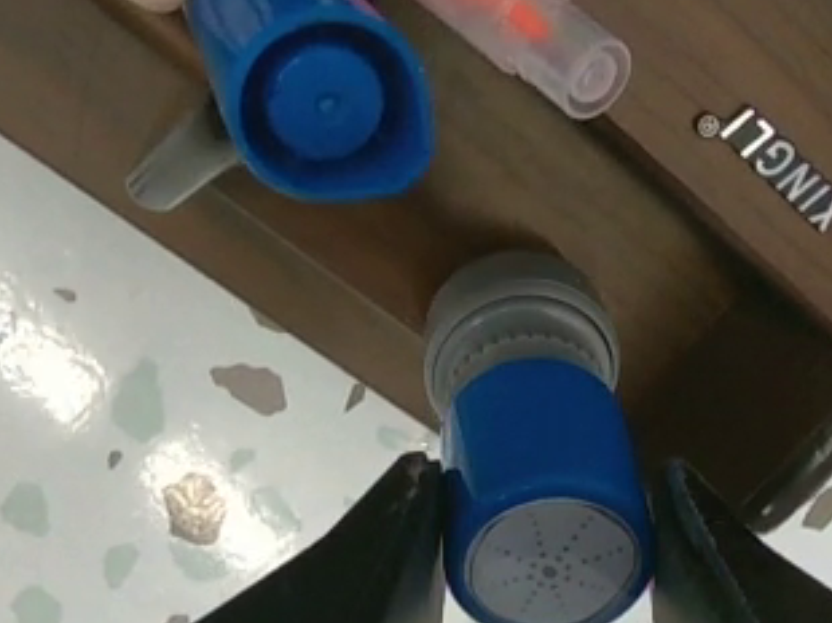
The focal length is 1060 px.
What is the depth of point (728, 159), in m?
0.152
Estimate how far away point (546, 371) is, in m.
0.146
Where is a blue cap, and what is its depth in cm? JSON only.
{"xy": [318, 87], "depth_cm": 8.0}
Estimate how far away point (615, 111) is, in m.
0.146
